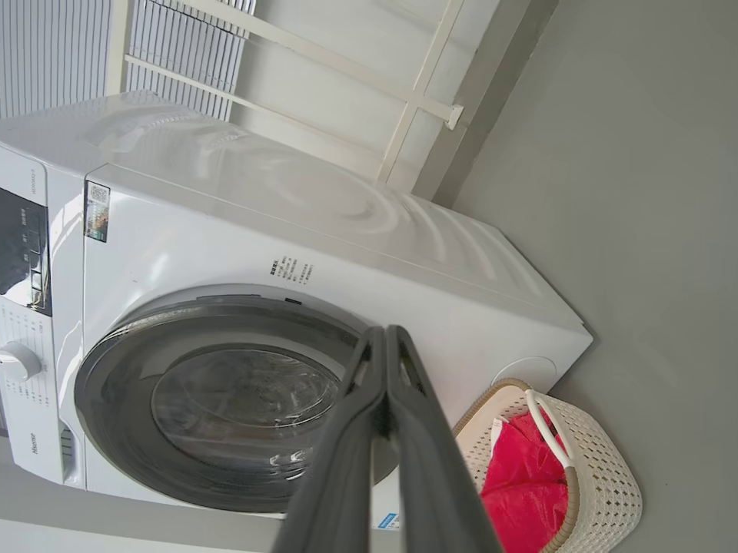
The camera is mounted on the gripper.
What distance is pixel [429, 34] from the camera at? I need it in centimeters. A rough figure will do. 126cm
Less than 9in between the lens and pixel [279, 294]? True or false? false
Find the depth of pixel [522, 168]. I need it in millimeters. 974mm
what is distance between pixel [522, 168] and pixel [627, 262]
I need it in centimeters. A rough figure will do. 46cm
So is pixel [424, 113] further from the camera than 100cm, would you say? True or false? true
